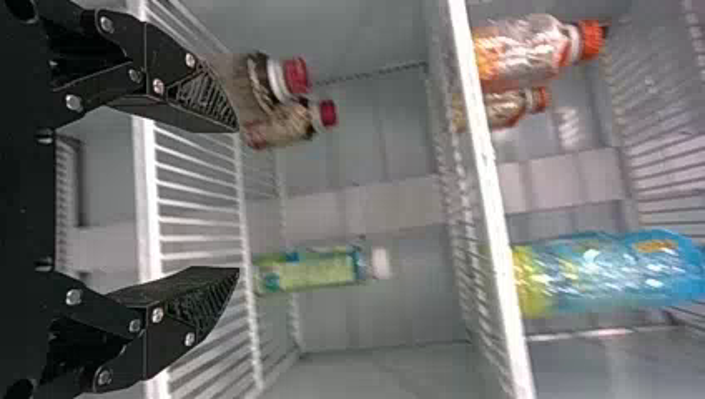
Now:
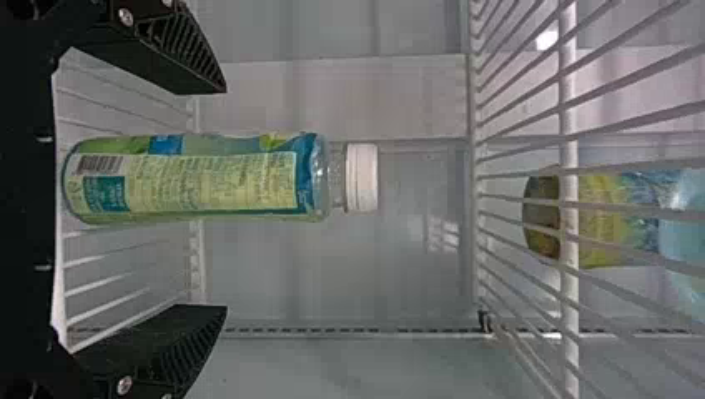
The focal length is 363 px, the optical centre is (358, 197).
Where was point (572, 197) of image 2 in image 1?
[473, 264]
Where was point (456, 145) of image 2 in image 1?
[442, 227]
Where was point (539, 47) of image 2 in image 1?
[483, 163]
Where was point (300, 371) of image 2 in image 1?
[362, 368]
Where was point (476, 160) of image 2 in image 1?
[451, 236]
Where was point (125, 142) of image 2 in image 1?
[271, 256]
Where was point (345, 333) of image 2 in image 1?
[386, 349]
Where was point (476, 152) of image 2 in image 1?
[451, 231]
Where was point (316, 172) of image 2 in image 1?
[359, 263]
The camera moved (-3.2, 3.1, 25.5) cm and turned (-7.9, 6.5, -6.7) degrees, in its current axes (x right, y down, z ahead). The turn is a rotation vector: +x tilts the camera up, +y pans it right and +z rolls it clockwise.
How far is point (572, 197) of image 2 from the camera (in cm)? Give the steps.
Match in image 1: (473, 264)
Lens distortion: small
Corrected for the turn = (473, 264) rotated by (7.9, -6.5, 6.7) degrees = (422, 222)
Parallax in x = 422 - 572 = -150 px
Pixels from centre = 422 - 358 = 64 px
Depth = (focal length · move right - pixels from centre · move ahead) / parallax = (363 · (-3.2) - 64 · 25.5) / (-150) = (-1161.6 - 1632) / (-150) = -2793.6 / (-150) = 18.6 cm
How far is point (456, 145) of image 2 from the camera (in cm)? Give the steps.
Match in image 1: (442, 227)
Lens distortion: small
Corrected for the turn = (442, 227) rotated by (7.9, -6.5, 6.7) degrees = (398, 184)
Parallax in x = 398 - 456 = -58 px
Pixels from centre = 398 - 358 = 40 px
Depth = (focal length · move right - pixels from centre · move ahead) / parallax = (363 · (-3.2) - 40 · 25.5) / (-58) = (-1161.6 - 1020) / (-58) = -2181.6 / (-58) = 37.6 cm
